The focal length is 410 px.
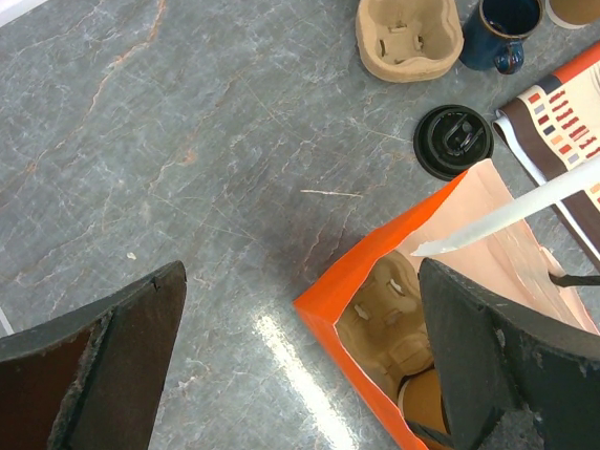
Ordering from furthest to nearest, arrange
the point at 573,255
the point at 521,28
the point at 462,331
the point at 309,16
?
the point at 309,16, the point at 573,255, the point at 521,28, the point at 462,331

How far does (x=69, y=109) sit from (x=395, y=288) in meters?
0.426

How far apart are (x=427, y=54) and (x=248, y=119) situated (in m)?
0.216

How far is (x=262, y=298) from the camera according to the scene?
1.475 feet

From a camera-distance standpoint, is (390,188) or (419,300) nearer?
(419,300)

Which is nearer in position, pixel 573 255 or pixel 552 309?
pixel 552 309

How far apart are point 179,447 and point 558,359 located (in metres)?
0.453

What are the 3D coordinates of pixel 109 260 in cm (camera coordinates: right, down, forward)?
(-21.1, 3.9, 45.7)

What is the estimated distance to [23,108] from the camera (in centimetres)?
48.0

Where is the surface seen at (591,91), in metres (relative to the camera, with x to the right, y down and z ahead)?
(0.339, -0.155, 0.466)

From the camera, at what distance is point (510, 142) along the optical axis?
463mm

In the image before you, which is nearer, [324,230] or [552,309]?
[552,309]

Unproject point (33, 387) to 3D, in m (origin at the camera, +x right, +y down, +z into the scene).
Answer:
(-0.043, 0.026, 0.067)

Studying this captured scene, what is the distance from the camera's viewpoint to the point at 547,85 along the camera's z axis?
458mm

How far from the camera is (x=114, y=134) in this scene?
474mm

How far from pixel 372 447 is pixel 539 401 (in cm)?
41.0

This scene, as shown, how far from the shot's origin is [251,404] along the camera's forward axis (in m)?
0.437

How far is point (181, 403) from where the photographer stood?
17.24 inches

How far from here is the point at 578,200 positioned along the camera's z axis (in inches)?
17.91

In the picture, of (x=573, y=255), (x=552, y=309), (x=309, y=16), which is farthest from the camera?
(x=309, y=16)

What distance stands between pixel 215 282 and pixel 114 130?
0.213 metres

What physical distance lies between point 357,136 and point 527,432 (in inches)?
16.43

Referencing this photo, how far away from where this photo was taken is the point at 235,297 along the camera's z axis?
45.0 cm
